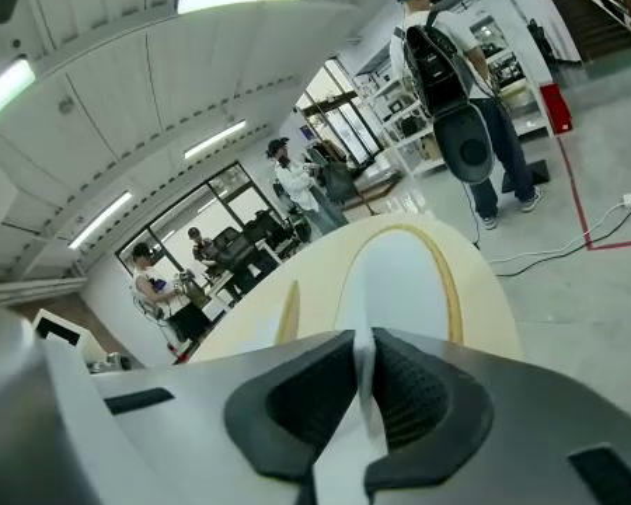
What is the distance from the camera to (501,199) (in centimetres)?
120.7

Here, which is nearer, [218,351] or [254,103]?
[218,351]

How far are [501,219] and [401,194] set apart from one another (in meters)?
1.964

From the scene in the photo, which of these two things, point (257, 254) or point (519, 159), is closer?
point (519, 159)

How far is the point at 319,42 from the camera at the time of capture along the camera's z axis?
2620mm

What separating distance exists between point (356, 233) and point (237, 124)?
3670mm

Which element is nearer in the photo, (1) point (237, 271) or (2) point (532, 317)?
(2) point (532, 317)

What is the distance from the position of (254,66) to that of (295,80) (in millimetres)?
1296

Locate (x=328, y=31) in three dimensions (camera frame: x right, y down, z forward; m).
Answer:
(0.004, -3.514, 2.368)

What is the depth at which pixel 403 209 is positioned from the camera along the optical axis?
2.494 m

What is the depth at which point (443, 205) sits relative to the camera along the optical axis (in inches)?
73.11

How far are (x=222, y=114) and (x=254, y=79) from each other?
77.8cm

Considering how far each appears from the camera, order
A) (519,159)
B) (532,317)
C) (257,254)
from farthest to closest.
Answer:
1. (257,254)
2. (519,159)
3. (532,317)

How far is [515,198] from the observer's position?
3.597ft

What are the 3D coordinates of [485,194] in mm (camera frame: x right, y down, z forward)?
(1105, -364, 1063)

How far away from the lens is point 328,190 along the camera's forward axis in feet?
7.739

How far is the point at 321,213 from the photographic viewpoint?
2321mm

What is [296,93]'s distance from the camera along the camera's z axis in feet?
12.698

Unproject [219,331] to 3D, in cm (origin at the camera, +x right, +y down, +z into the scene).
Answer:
(-37.1, 30.3, 79.8)

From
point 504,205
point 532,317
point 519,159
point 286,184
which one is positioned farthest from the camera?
point 286,184

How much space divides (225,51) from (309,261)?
2865mm

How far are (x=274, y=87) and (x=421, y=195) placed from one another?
3.342 m

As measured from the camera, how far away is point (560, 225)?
68.3cm
